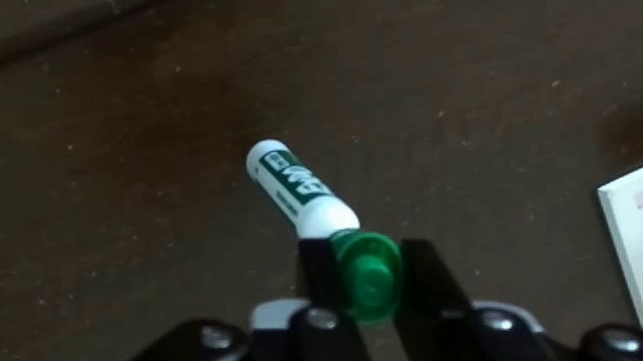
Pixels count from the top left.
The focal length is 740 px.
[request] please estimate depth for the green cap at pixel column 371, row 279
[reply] That's 160 mm.
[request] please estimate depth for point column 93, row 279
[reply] That's 290 mm.
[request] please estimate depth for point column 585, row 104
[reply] That's 324 mm.
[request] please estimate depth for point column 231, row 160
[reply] That's 295 mm.
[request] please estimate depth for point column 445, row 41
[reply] That's 306 mm.
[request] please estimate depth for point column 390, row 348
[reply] That's 326 mm.
